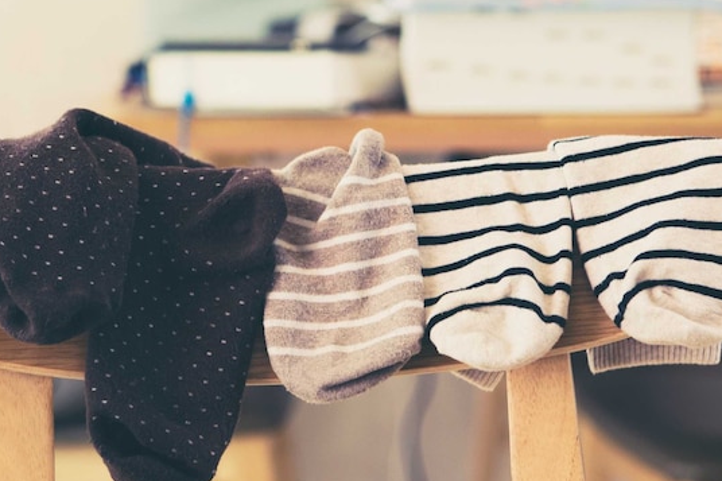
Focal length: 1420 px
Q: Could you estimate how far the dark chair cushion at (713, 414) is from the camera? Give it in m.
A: 1.40 m.
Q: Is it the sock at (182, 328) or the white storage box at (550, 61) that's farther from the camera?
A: The white storage box.
